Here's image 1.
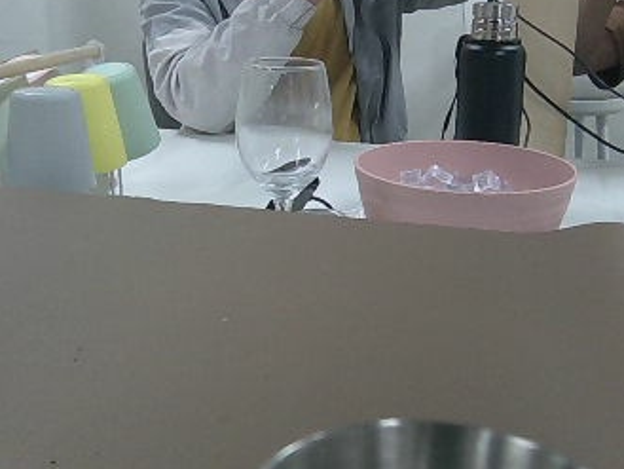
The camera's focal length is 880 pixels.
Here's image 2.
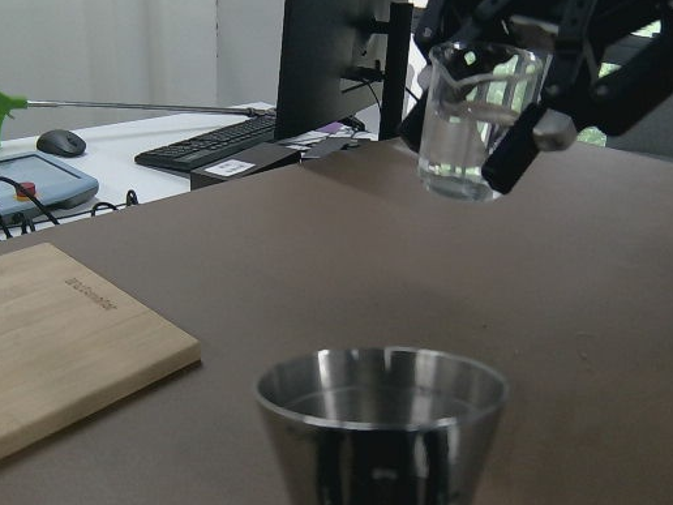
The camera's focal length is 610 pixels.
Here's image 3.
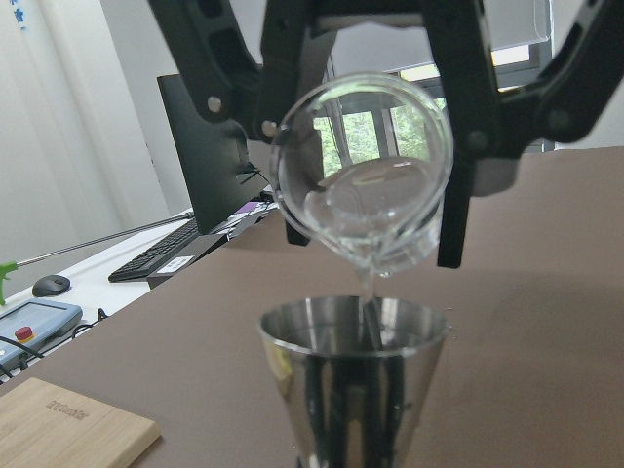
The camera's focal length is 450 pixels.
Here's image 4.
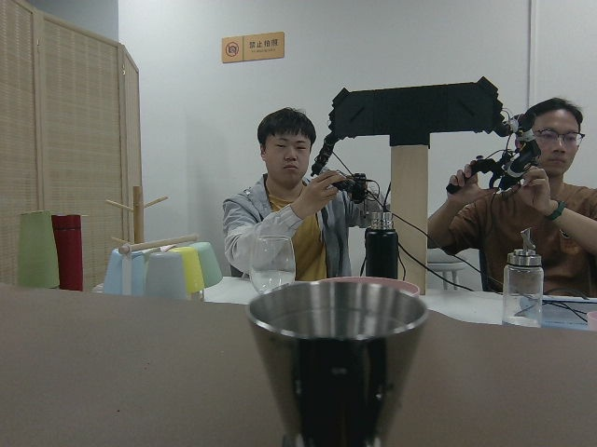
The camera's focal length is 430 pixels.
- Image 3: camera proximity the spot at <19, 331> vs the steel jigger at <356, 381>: steel jigger at <356, 381>
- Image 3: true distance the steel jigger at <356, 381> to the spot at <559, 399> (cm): 36.4
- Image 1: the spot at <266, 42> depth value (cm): 120.0
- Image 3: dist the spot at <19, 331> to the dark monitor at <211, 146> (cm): 52.7
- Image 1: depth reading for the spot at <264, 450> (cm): 32.9
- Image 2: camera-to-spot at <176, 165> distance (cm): 114.9
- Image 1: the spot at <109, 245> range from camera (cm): 53.9
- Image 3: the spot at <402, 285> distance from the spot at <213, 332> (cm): 26.5
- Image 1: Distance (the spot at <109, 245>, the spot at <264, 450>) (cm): 24.6
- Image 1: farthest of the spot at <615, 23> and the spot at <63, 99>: spot at <615, 23>
